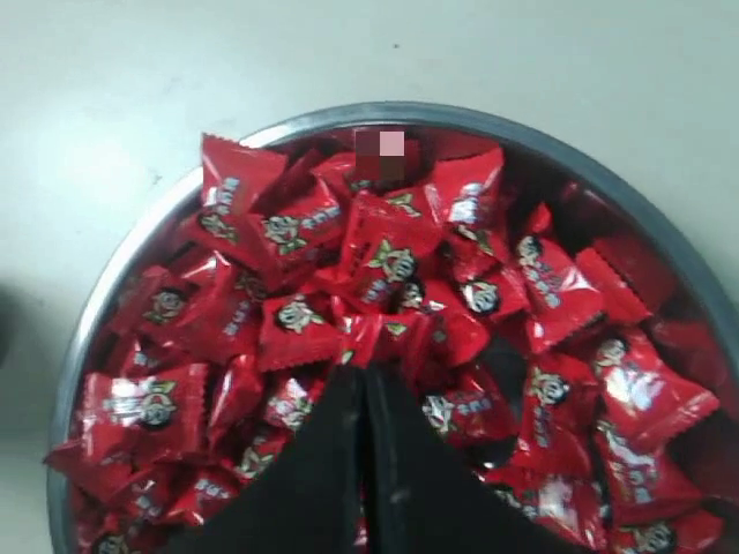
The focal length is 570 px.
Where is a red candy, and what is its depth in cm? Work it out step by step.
Pixel: (652, 404)
Edges: (612, 422), (667, 367)
Size in the image = √((667 − 612)² + (422 − 367)²) = 78 px
Physical size ≈ 2.4 cm
Distance = focal length × physical size / size in the image = 570 × 2.4 / 78 = 17.5 cm
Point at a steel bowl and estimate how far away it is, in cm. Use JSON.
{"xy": [598, 204], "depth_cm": 18.1}
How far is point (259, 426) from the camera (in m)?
0.20
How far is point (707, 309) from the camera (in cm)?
16.5
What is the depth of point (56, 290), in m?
0.26
